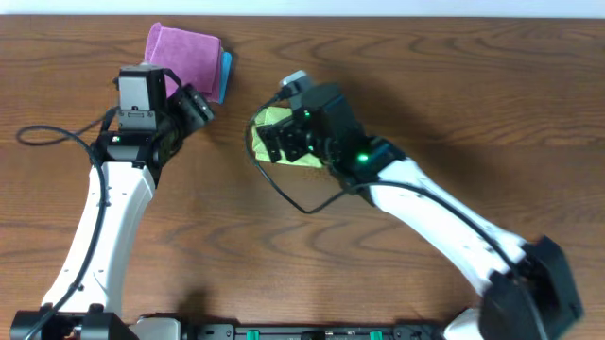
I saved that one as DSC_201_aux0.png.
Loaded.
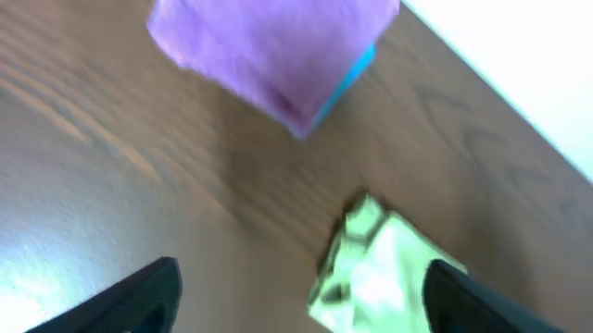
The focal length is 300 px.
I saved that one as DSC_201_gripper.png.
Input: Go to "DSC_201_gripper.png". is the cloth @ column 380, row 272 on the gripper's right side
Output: yes
